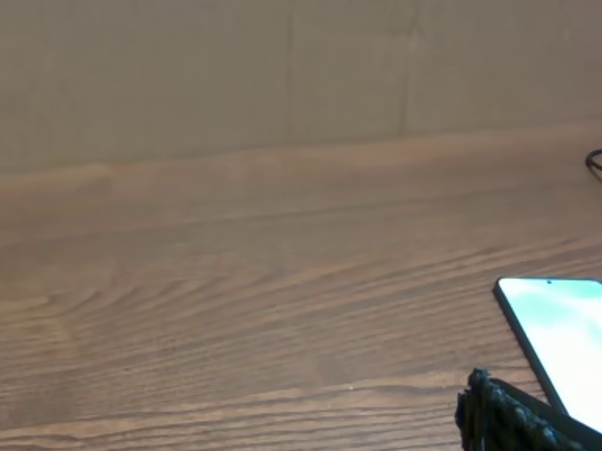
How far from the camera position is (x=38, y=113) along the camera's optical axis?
1.772ft

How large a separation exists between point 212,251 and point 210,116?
0.731 ft

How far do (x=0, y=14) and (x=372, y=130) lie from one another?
443 millimetres

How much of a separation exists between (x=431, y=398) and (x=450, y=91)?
0.448 m

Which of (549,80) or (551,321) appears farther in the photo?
(549,80)

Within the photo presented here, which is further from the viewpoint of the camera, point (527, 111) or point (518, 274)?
point (527, 111)

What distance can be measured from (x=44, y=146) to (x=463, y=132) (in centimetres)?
51.6

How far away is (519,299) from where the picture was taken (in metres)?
0.379

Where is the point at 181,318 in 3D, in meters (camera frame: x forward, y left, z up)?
(0.358, 0.086, -0.067)

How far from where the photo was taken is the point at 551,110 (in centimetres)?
70.3

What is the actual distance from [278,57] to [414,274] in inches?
12.11

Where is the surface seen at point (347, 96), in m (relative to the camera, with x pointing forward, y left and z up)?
(0.625, -0.053, 0.156)

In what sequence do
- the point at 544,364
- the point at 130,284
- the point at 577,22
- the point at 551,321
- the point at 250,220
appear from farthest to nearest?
the point at 577,22 → the point at 250,220 → the point at 130,284 → the point at 551,321 → the point at 544,364

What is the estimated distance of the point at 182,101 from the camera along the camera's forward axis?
0.577m

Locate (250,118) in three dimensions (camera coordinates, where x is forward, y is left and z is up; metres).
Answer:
(0.606, 0.062, 0.128)

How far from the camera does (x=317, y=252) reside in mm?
436

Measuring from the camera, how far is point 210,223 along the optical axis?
471 millimetres

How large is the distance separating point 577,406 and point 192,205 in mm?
344

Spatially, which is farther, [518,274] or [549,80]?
[549,80]

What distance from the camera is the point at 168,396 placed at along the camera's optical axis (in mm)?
297

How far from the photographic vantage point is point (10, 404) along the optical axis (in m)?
0.283

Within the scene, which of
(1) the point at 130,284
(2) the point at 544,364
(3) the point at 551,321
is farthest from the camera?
(1) the point at 130,284

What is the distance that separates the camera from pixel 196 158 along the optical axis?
59.6 centimetres
